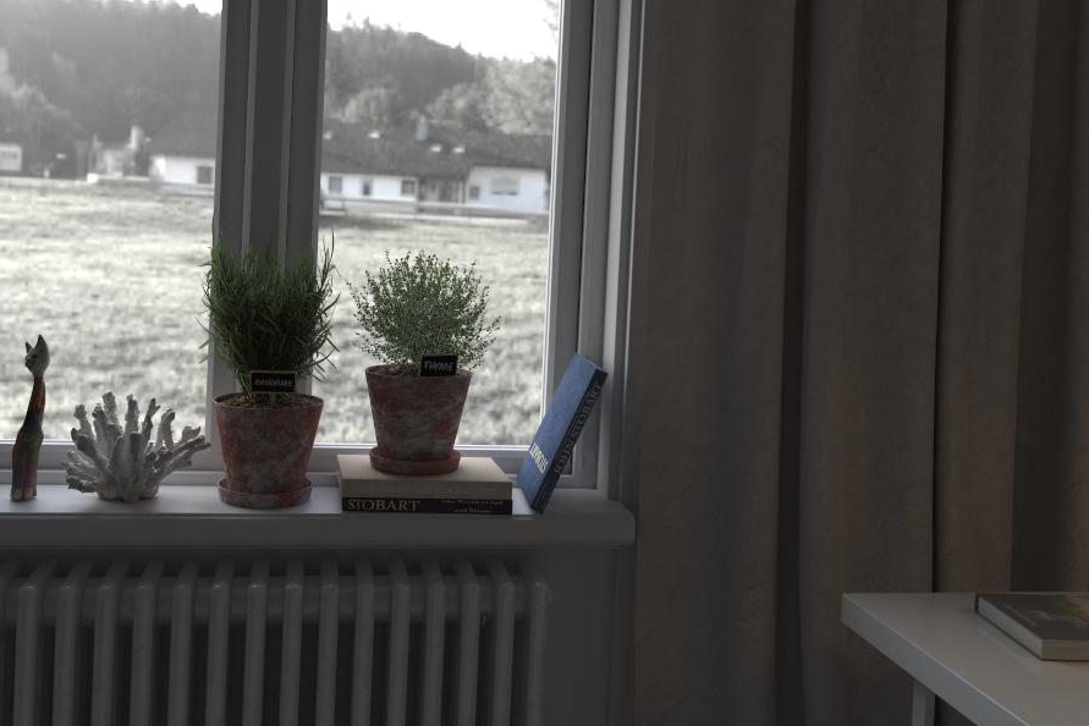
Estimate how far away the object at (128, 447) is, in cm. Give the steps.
Endpoints: (73, 443), (209, 443)
Physical size ≈ 18.8 cm
Size in pixels = 209 − 73 = 136 px
Focal length ≈ 1080 px
Distance = focal length × physical size ÷ size in pixels = 1080 × 18.8 ÷ 136 = 149.3 cm
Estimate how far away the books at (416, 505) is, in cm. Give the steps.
Endpoints: (341, 505), (511, 507)
Physical size ≈ 24.7 cm
Size in pixels = √((511 − 341)² + (507 − 505)²) = 170 px
Distance = focal length × physical size ÷ size in pixels = 1080 × 24.7 ÷ 170 = 156.9 cm
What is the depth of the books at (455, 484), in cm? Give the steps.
Endpoints: (338, 477), (510, 479)
Physical size ≈ 25.0 cm
Size in pixels = √((510 − 338)² + (479 − 477)²) = 172 px
Distance = focal length × physical size ÷ size in pixels = 1080 × 25.0 ÷ 172 = 157.0 cm
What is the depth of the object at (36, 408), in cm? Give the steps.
Endpoints: (42, 336), (20, 500)
Physical size ≈ 22.6 cm
Size in pixels = √((42 − 20)² + (500 − 336)²) = 165 px
Distance = focal length × physical size ÷ size in pixels = 1080 × 22.6 ÷ 165 = 147.9 cm
